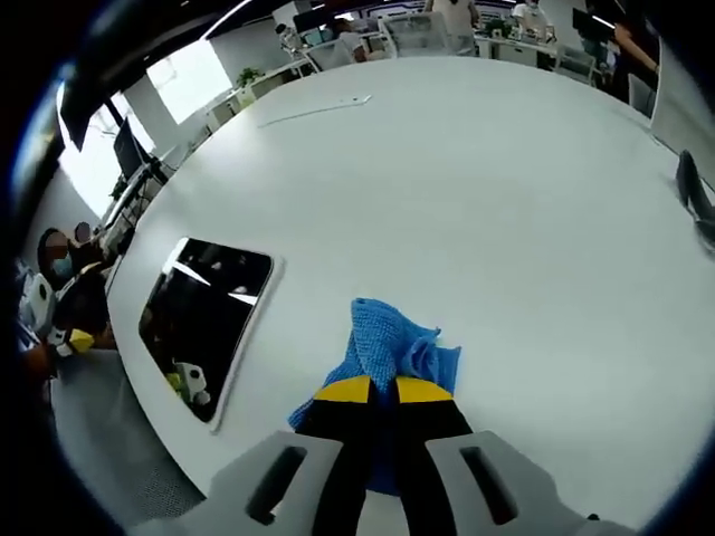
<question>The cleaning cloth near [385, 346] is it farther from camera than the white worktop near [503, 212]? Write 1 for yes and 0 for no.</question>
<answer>0</answer>
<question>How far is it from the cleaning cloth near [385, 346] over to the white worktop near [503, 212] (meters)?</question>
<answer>0.137 meters</answer>
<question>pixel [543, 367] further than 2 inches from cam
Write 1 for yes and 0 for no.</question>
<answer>1</answer>
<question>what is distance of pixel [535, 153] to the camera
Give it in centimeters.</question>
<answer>18.8 centimeters</answer>
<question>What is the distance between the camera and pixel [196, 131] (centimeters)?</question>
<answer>314.8 centimeters</answer>
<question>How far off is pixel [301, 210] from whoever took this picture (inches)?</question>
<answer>8.3 inches</answer>
